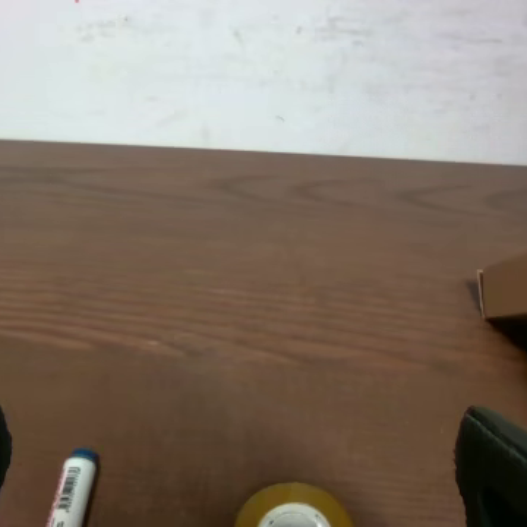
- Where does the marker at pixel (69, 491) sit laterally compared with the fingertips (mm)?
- 72 mm left.
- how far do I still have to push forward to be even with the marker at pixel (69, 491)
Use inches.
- 3.2 in.
